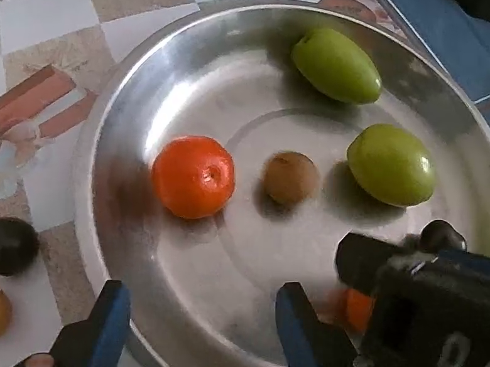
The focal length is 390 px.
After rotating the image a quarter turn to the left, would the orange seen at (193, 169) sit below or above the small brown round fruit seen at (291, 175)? below
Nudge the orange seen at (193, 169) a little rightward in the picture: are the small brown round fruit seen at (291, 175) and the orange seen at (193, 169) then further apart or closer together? closer together
